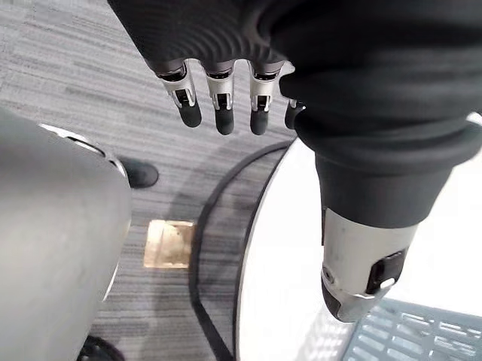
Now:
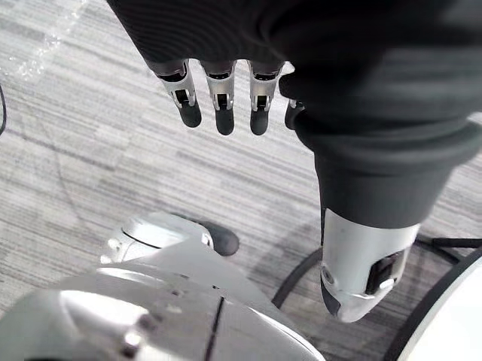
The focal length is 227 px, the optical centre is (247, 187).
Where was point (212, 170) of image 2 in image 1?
[113, 104]
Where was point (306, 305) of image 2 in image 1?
[230, 214]
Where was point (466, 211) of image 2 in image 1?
hidden
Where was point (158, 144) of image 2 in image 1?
[40, 81]
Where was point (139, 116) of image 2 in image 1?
[10, 51]
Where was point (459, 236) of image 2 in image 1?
hidden
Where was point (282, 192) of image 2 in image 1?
hidden
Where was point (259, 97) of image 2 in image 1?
on the gripper
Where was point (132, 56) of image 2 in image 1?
out of view
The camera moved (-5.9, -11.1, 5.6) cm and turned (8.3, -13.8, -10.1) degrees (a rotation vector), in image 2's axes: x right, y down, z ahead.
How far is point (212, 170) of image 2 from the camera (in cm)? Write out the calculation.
Same point in image 1: (113, 104)
Lens distortion: small
Corrected for the turn = (113, 104) rotated by (-8.3, 13.8, 10.1) degrees = (194, 131)
Parallax in y = 131 - 170 = -39 px
Pixels from centre = 131 - 187 = -56 px
Depth = (focal length × move down - pixels from centre × move ahead) / parallax = (227 × (-11.1) - (-56) × 5.6) / (-39) = (-2519.7 - (-313.6)) / (-39) = -2206.1 / (-39) = 56.6 cm
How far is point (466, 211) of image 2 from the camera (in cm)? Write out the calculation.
Same point in image 1: hidden, so can't triangulate
Depth by eye ≈ 65.9 cm
